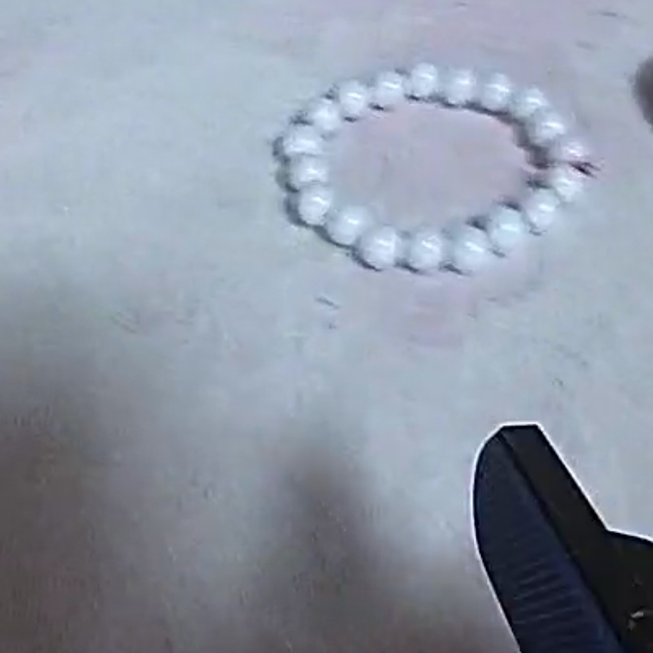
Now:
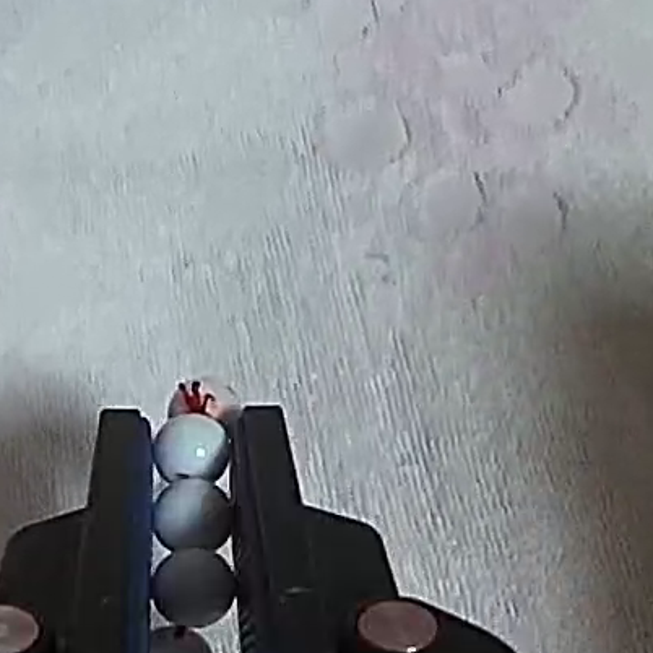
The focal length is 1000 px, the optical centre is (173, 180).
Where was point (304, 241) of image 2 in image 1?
[249, 278]
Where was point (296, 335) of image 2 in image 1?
[229, 371]
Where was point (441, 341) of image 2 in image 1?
[366, 389]
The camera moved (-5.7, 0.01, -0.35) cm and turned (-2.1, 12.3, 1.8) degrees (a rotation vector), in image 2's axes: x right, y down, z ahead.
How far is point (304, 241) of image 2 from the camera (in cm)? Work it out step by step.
Match in image 1: (249, 278)
Lens distortion: small
Without the rotation = (249, 278) rotated by (2.1, -12.3, -1.8) degrees = (36, 242)
Disparity in x = 36 − 304 = -268 px
Pixels from centre = 36 − 173 = -137 px
Depth = (focal length × move right − pixels from centre × move ahead) ÷ disparity = (1000 × (-5.7) − (-137) × (-0.35)) ÷ (-268) = (-5700 − 47.95) ÷ (-268) = -5747.95 ÷ (-268) = 21.4 cm
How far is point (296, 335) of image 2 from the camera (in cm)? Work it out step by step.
Match in image 1: (229, 371)
Lens distortion: small
Without the rotation = (229, 371) rotated by (2.1, -12.3, -1.8) degrees = (19, 336)
Disparity in x = 19 − 296 = -277 px
Pixels from centre = 19 − 173 = -154 px
Depth = (focal length × move right − pixels from centre × move ahead) ÷ disparity = (1000 × (-5.7) − (-154) × (-0.35)) ÷ (-277) = (-5700 − 53.9) ÷ (-277) = -5753.9 ÷ (-277) = 20.8 cm
